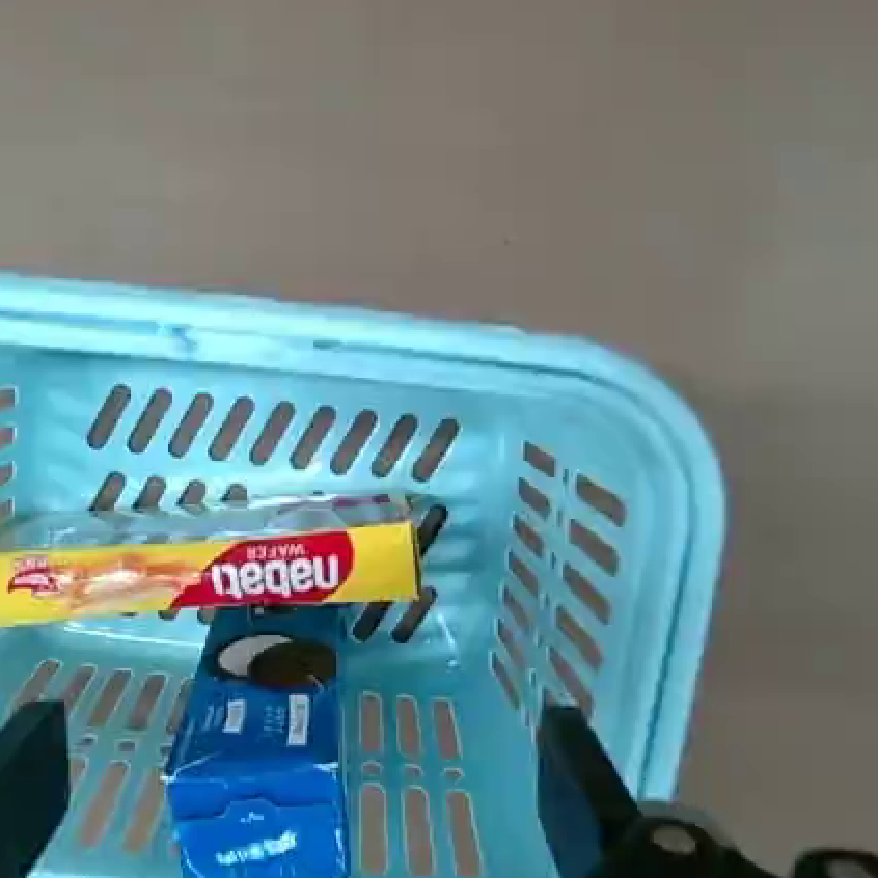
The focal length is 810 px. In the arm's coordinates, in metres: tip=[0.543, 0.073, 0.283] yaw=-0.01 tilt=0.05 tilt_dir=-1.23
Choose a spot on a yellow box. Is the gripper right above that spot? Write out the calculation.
Yellow box: pixel (189, 573)
Where the gripper would land: (335, 460)
Offset right in the picture ≈ -0.061 m
Offset up in the picture ≈ -0.032 m
Picture right, in the arm's axes = (cos(yaw), sin(yaw)) = (cos(-0.01), sin(-0.01)) = (1.000, -0.010)
Picture up, in the arm's axes = (-sin(yaw), cos(yaw)) = (0.010, 1.000)
Move = offset right × picture right + offset up × picture up = -0.061 × (1.000, -0.010) + (-0.032) × (0.010, 1.000) = (-0.061, -0.031) m
New position = tip + move = (0.543, 0.073) + (-0.061, -0.031) = (0.482, 0.042) m
Length of the move = √((-0.061)² + (-0.031)²) = 0.068 m
Lined up (within 0.02 m)? 0.068 ≥ 0.02, so no
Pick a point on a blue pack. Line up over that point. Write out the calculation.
Blue pack: pixel (266, 746)
Where the gripper would land: (335, 460)
Offset right in the picture ≈ -0.022 m
Offset up in the picture ≈ -0.074 m
Picture right, in the arm's axes = (cos(yaw), sin(yaw)) = (cos(-0.01), sin(-0.01)) = (1.000, -0.010)
Picture up, in the arm's axes = (-sin(yaw), cos(yaw)) = (0.010, 1.000)
Move = offset right × picture right + offset up × picture up = -0.022 × (1.000, -0.010) + (-0.074) × (0.010, 1.000) = (-0.023, -0.074) m
New position = tip + move = (0.543, 0.073) + (-0.023, -0.074) = (0.520, -0.001) m
Length of the move = √((-0.023)² + (-0.074)²) = 0.077 m
Lined up before the move (within 0.02 m)? 0.077 ≥ 0.02, so no
